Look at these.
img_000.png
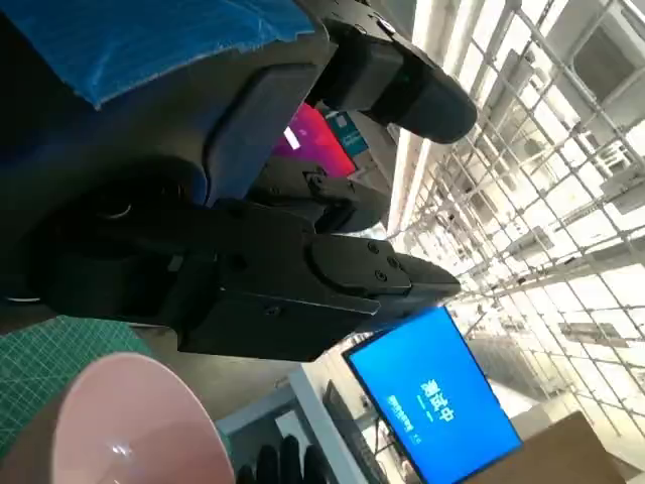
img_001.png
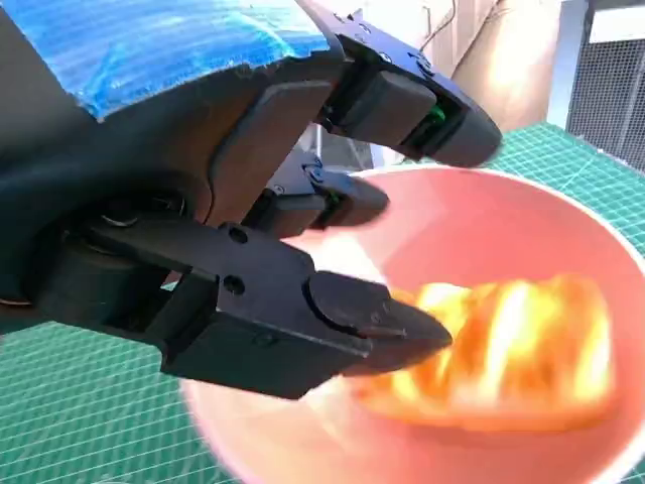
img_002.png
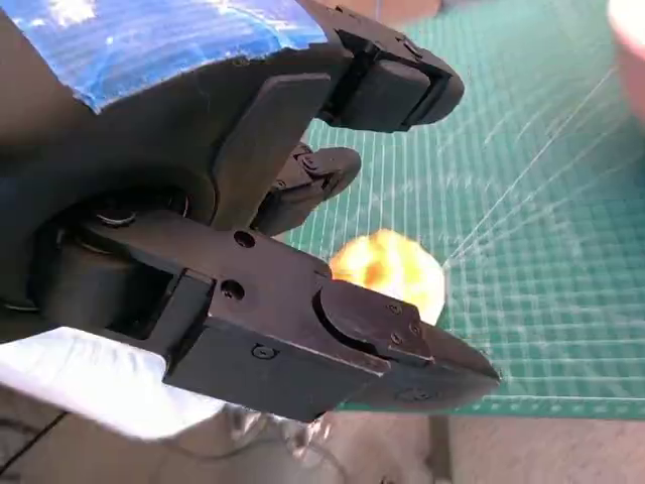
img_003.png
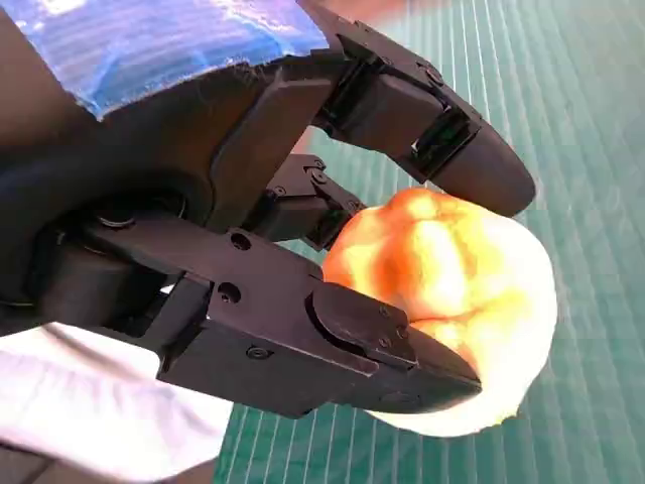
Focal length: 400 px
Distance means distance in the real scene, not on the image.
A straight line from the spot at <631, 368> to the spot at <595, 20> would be 27 cm long.
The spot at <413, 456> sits 16 cm from the camera.
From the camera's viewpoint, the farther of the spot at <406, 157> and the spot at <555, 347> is the spot at <555, 347>.
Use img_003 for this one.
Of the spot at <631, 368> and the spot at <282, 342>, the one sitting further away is the spot at <631, 368>.
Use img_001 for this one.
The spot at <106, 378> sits 30 cm from the camera.
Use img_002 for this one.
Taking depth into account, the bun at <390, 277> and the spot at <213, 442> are 99 cm apart.
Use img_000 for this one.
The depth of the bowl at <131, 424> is 34 cm.
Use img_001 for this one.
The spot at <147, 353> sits 32 cm from the camera.
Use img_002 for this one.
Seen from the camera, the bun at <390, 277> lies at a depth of 23 cm.
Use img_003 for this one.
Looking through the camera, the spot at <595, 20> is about 29 cm away.
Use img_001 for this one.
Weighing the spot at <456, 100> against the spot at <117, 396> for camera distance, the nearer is the spot at <456, 100>.
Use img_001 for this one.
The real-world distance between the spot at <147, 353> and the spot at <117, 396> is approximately 4 cm.
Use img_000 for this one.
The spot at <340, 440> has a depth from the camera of 100 cm.
